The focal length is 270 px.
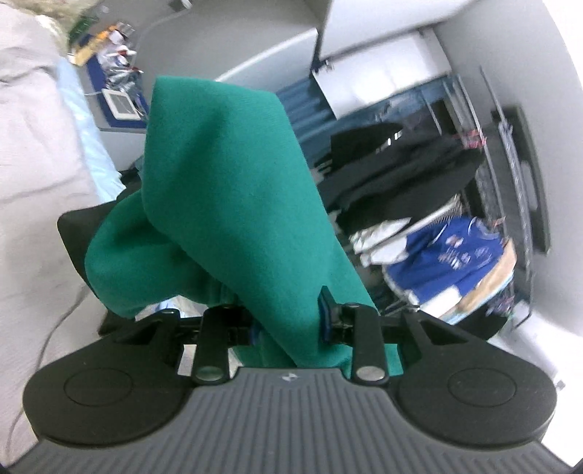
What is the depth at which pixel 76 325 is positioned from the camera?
276 mm

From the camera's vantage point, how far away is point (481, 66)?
117.3cm

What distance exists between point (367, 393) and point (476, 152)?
1.180 meters

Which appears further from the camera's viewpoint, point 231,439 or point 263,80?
point 263,80

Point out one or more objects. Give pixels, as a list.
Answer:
- pale bedding [33,146]
- wire rack [510,175]

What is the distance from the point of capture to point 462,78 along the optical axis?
4.711 feet

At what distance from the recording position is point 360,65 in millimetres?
1486

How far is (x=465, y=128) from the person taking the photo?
5.171 feet

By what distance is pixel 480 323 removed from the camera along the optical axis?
1.168 m

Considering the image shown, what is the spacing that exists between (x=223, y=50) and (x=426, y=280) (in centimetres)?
128.1

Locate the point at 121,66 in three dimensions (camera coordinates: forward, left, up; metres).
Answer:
(0.759, 0.671, 0.639)

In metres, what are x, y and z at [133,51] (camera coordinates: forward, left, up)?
(0.810, 0.670, 0.753)

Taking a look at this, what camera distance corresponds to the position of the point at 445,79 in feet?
4.828

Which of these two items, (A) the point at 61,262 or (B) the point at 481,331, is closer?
(A) the point at 61,262

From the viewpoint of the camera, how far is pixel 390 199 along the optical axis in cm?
92.8

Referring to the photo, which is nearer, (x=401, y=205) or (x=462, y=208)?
(x=401, y=205)

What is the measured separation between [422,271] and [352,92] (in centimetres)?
117.1

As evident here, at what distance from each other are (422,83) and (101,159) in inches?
73.96
